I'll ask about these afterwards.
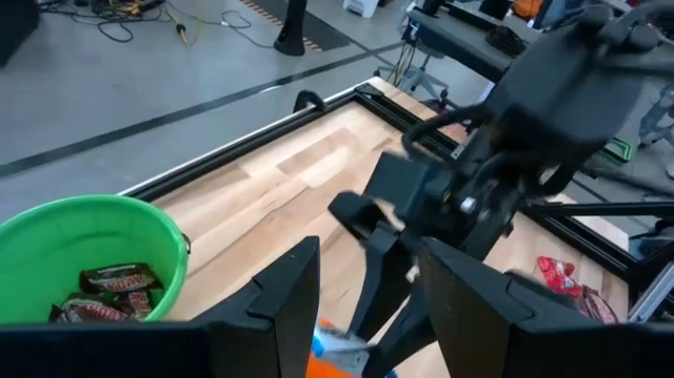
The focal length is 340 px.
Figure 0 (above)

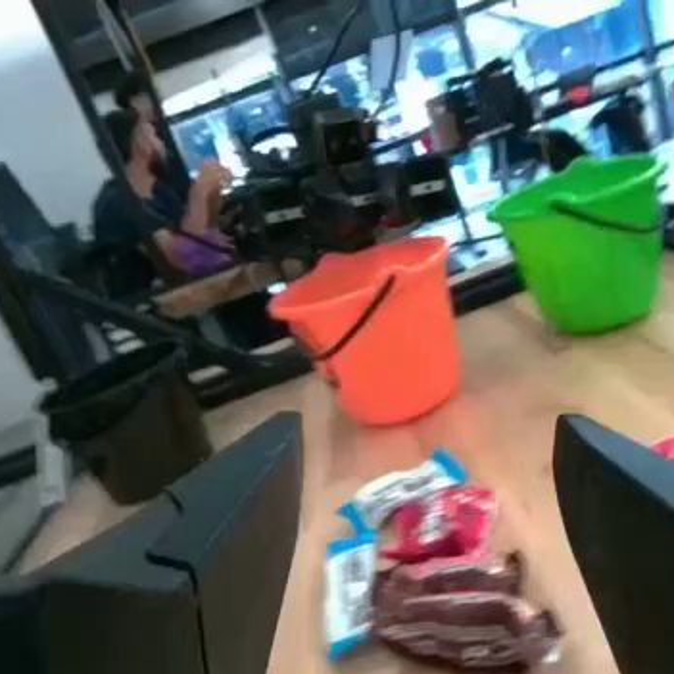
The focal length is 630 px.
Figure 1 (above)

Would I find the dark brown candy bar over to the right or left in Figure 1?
right
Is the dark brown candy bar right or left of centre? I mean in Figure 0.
left
